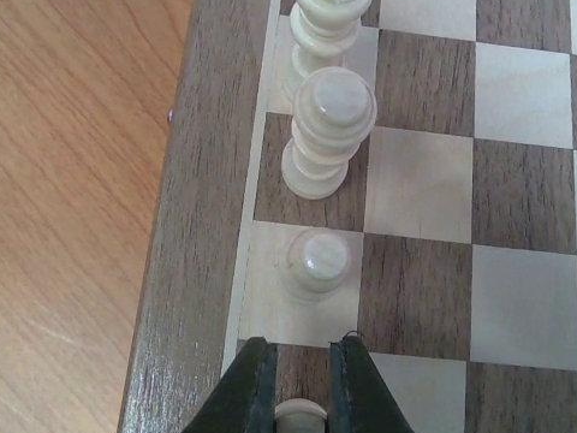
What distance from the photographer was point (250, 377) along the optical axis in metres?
0.075

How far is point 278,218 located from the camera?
12.6 centimetres

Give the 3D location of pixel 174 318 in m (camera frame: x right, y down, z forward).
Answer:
(-0.029, 0.025, 0.120)

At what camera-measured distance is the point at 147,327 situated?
119 millimetres

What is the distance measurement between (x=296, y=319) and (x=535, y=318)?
6.4 cm

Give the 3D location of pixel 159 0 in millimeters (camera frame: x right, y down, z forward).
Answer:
(-45, -75, 161)

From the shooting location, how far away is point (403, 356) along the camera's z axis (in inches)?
4.76

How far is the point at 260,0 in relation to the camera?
13.7 cm

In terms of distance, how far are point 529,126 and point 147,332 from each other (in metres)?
0.119

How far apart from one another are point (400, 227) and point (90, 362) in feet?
0.320

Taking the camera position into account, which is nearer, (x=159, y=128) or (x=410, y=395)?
(x=410, y=395)

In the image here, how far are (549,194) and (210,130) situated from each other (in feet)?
0.317

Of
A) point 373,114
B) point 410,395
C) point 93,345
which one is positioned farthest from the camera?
point 93,345

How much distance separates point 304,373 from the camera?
0.119 metres

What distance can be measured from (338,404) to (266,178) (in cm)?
7.1

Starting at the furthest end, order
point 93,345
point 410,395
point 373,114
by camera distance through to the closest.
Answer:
point 93,345 > point 410,395 > point 373,114

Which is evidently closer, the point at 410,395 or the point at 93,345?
the point at 410,395

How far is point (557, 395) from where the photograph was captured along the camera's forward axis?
121 millimetres

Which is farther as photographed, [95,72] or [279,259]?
[95,72]

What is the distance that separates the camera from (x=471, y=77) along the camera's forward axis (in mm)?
136

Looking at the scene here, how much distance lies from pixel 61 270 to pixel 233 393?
0.096 meters

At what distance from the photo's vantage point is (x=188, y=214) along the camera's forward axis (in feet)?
0.410

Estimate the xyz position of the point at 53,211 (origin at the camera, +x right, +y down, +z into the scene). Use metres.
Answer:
(-0.073, -0.002, 0.147)
